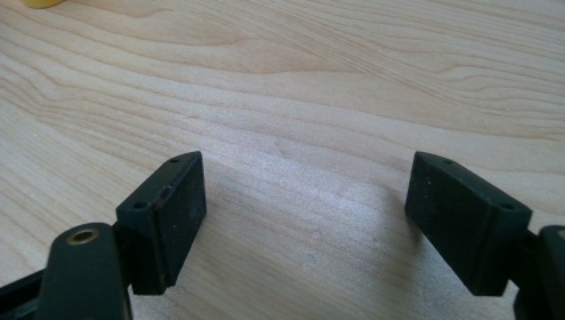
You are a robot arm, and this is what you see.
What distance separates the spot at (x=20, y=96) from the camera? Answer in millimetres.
about 127 mm
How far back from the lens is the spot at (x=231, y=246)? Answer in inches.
about 3.8 in
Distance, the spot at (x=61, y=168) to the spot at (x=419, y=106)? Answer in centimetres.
about 14.7 cm
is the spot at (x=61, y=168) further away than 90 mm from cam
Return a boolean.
true
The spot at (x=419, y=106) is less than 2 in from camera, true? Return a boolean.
false
